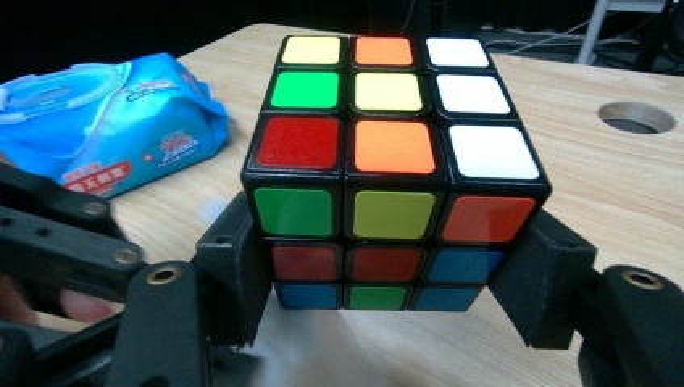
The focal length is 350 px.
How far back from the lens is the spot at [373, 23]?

The depth is 1418 mm.

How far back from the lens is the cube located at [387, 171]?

The depth is 61 mm.

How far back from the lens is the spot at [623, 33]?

The depth is 1600 mm.

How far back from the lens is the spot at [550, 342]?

The depth is 72 mm.

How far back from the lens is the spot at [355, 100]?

The depth is 66 mm.

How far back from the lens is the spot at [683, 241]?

The depth is 192 mm.

